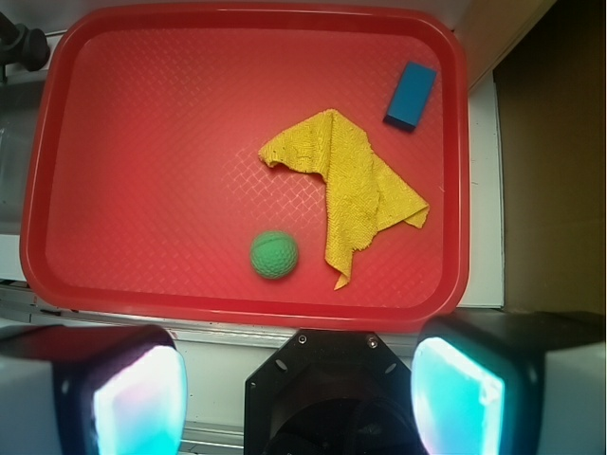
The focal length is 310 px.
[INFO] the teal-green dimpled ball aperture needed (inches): 1.5
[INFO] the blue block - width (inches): 1.2
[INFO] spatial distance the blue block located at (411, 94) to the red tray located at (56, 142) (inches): 13.9
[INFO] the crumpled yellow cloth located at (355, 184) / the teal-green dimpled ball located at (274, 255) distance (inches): 3.9
